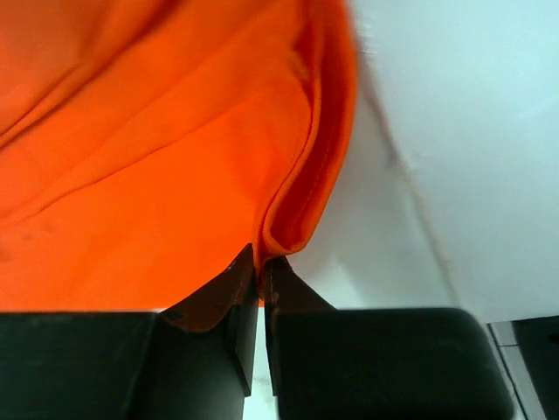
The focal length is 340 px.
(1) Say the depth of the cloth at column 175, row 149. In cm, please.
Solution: 18.7
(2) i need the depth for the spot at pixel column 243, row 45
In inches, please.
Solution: 5.7
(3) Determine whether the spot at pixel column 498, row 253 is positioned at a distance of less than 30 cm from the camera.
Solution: yes
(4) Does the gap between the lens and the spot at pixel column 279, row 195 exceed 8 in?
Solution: no
